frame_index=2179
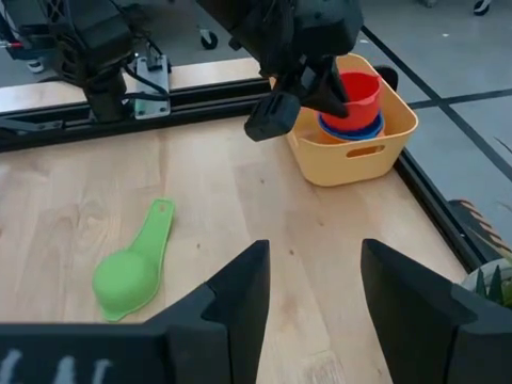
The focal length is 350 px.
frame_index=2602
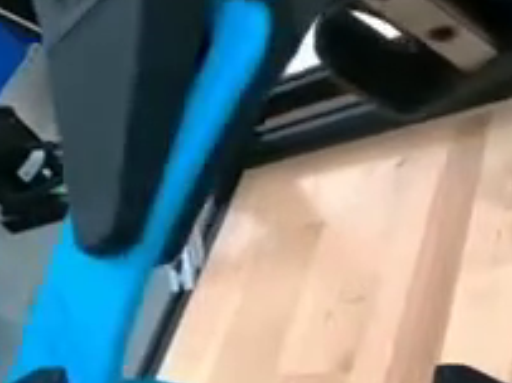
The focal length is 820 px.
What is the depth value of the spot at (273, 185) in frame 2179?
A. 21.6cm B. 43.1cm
B.
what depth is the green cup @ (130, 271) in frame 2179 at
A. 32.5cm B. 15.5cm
A.
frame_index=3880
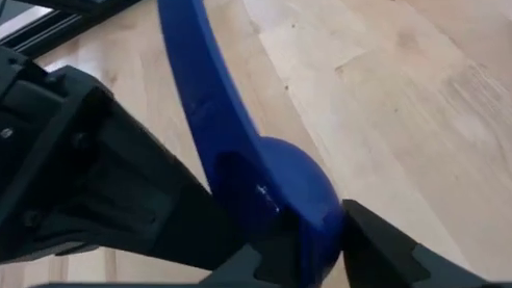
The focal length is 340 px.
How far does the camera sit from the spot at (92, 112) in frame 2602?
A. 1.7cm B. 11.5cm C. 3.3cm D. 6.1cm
B.
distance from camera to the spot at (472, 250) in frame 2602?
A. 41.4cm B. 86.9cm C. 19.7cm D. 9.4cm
A.
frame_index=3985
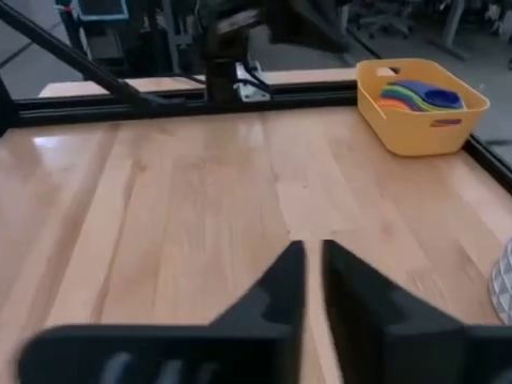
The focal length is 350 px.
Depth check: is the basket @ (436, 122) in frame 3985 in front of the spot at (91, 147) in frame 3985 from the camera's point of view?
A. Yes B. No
A.
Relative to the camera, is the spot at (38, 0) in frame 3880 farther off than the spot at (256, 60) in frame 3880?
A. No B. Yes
B.
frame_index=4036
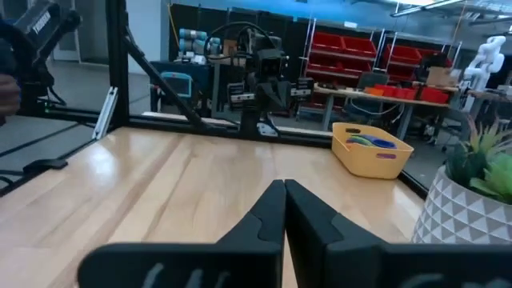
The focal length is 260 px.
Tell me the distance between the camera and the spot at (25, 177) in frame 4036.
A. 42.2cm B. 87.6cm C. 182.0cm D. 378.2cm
A.
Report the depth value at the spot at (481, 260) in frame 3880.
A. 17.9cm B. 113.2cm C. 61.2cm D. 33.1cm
A.
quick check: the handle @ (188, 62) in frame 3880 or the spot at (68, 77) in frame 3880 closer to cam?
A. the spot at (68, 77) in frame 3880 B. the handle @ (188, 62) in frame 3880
B.
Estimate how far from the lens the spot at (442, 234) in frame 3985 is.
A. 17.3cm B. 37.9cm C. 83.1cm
B.
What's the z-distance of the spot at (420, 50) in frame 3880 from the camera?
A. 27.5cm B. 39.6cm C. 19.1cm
A.
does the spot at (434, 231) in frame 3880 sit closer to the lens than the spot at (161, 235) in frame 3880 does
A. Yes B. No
B.
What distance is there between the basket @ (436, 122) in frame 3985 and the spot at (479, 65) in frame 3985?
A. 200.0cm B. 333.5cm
B.
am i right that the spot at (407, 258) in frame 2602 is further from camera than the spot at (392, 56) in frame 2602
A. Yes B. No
A.
